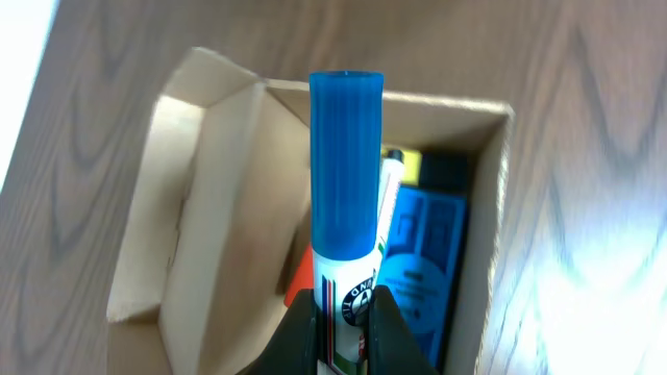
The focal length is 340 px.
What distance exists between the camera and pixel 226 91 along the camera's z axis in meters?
0.23

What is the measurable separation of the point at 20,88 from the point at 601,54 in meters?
0.56

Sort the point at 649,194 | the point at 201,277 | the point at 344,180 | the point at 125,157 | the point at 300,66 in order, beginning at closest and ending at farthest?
the point at 344,180 < the point at 201,277 < the point at 649,194 < the point at 300,66 < the point at 125,157

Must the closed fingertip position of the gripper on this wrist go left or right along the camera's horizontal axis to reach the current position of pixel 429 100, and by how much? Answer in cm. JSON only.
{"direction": "right", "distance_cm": 4.8}

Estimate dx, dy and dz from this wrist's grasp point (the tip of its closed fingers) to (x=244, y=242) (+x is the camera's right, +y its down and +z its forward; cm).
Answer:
(-5.5, -0.1, 11.2)

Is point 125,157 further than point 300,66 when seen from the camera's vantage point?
Yes

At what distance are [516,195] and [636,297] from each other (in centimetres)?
9.8

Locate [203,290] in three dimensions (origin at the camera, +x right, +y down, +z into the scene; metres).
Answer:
(-0.077, 0.059, 0.197)

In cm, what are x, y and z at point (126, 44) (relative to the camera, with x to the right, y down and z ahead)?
(-22.3, -15.4, 35.7)

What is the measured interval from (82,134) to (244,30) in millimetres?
206

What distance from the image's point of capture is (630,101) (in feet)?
0.78

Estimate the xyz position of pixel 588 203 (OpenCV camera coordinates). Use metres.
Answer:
(0.177, 0.011, 0.236)

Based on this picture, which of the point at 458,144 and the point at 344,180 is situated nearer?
the point at 344,180

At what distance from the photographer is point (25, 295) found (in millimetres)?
344

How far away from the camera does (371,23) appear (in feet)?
0.96

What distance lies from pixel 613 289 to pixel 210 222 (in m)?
0.27

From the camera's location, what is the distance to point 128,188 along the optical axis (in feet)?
1.09

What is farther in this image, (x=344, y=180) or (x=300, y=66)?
(x=300, y=66)

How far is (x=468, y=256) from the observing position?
0.21 m

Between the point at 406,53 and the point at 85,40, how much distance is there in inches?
13.91

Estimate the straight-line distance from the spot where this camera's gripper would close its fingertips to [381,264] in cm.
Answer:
14.5

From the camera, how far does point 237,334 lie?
8.57 inches

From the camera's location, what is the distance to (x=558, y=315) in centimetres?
23.1

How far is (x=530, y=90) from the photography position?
0.26m

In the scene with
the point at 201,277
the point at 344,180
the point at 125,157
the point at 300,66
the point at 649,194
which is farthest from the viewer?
the point at 125,157

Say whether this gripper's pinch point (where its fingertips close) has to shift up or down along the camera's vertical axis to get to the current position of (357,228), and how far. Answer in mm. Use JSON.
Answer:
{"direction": "up", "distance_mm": 25}

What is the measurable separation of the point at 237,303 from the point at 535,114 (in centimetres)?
25.0
